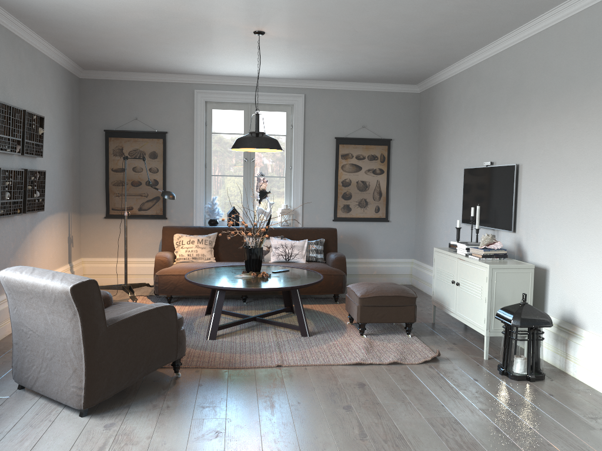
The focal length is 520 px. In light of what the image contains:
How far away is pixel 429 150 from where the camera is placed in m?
6.76

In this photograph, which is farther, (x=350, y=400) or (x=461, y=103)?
(x=461, y=103)

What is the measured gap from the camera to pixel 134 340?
10.4ft

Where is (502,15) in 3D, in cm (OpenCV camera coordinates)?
(162, -166, 418)

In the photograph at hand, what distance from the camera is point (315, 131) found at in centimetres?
701

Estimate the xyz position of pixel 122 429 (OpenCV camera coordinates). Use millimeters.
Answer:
(-967, 1125, 2825)

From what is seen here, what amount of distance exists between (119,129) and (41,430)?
4630 millimetres

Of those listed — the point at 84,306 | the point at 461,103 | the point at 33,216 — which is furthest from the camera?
the point at 461,103

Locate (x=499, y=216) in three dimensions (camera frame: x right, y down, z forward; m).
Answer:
(1.85, -0.05, 4.87)

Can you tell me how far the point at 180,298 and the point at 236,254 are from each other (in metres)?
0.84

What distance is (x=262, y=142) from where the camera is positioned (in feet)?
15.2

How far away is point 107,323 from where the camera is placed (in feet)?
10.1

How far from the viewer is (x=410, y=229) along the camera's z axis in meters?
7.27

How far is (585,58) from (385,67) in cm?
264

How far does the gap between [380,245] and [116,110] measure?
392 centimetres

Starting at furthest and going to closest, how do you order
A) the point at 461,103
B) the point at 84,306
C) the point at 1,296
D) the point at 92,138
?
the point at 92,138, the point at 461,103, the point at 1,296, the point at 84,306

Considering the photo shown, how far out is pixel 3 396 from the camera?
323 cm

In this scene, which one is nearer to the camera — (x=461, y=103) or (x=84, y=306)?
(x=84, y=306)

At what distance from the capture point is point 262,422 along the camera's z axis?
2942 mm

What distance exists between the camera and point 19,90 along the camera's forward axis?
188 inches

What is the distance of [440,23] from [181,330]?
3255mm

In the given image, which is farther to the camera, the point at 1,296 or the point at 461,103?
the point at 461,103

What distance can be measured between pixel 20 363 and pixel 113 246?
3622 millimetres
